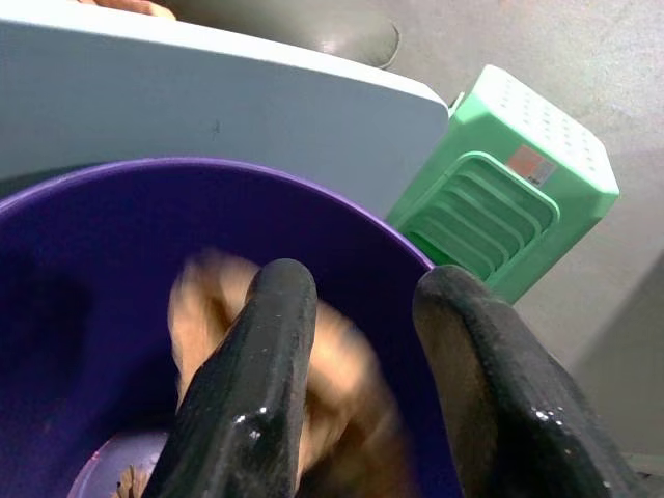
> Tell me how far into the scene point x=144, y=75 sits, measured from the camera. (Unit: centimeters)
20.3 cm
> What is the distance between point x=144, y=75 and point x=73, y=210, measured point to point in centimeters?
7.3 cm
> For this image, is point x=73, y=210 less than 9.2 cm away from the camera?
No
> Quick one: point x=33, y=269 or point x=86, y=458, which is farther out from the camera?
Point x=86, y=458
